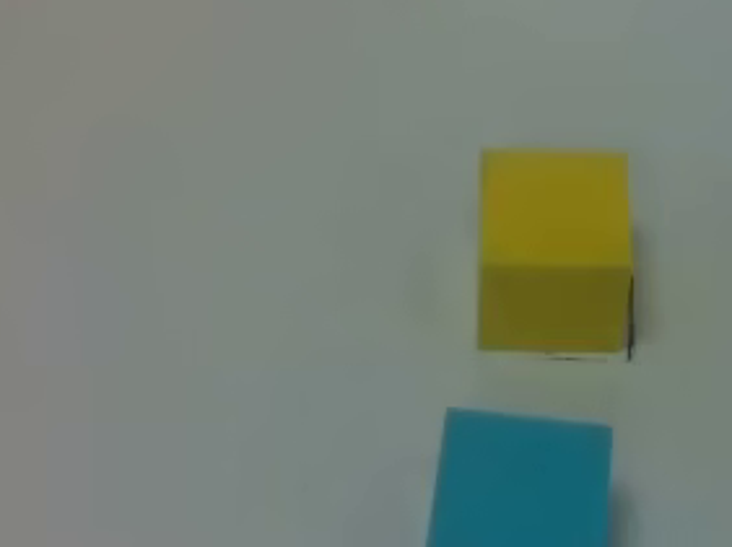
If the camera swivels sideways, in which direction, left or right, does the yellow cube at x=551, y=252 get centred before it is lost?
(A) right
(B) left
(A)
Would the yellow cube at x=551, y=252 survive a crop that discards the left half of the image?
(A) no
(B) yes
(B)
